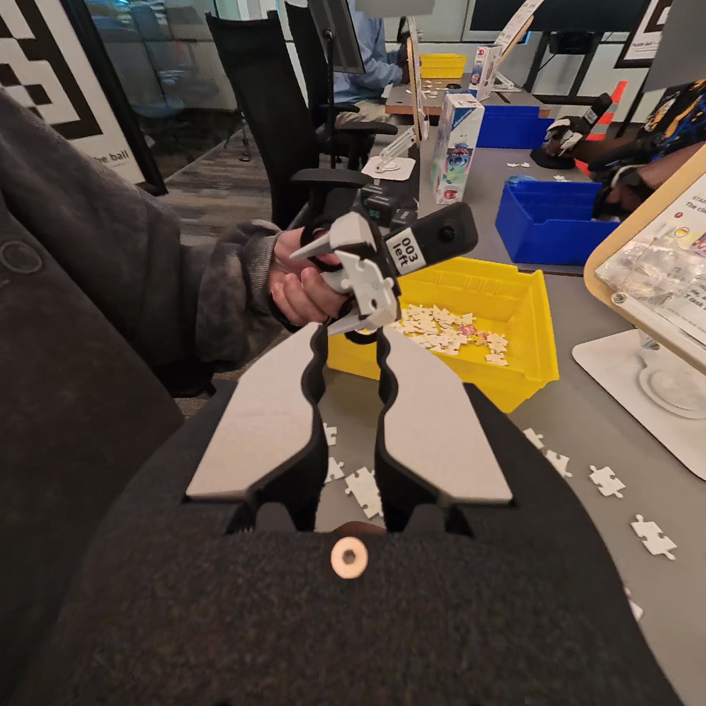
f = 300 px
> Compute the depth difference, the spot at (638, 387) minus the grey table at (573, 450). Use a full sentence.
The additional distance from the camera to the spot at (638, 387), beyond the grey table at (573, 450), is 2.2 inches.
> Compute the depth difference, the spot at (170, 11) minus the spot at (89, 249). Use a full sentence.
The additional distance from the camera to the spot at (170, 11), beyond the spot at (89, 249), is 116.3 inches.
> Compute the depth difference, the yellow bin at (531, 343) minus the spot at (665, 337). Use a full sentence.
The additional distance from the camera to the yellow bin at (531, 343), beyond the spot at (665, 337), is 3.2 inches.
